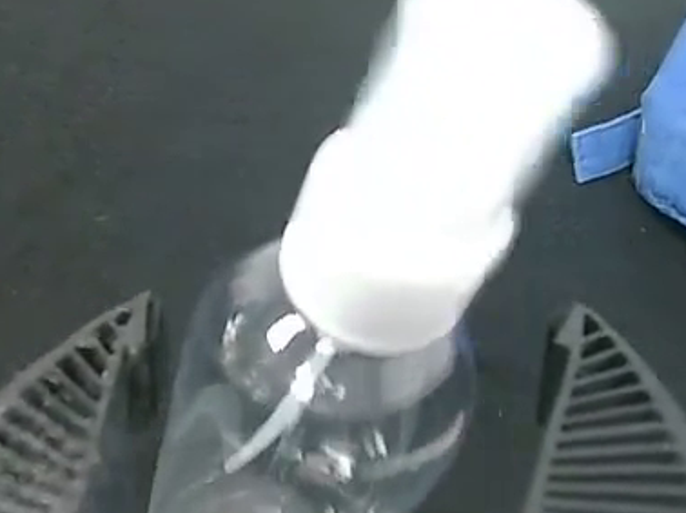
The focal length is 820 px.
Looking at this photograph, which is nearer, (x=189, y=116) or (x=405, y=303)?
(x=405, y=303)

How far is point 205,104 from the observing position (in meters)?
0.263

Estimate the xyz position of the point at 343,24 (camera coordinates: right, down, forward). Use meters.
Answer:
(0.001, -0.089, 0.313)

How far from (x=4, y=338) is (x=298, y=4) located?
18.2cm

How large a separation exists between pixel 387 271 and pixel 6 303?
0.429ft

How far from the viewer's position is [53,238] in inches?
8.45

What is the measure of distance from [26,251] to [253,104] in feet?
0.308

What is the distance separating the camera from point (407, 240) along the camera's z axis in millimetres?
101

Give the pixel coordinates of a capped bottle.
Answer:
(371, 358)

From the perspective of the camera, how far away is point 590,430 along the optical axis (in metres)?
0.105

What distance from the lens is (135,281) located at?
0.697 ft

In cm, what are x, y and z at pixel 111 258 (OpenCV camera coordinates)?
(-6.2, 0.1, 21.5)

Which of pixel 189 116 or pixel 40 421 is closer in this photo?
pixel 40 421

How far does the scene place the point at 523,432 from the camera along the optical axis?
213 mm

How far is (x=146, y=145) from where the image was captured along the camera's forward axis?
0.802 feet

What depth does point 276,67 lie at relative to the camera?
28.5cm

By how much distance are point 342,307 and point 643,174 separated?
0.654ft
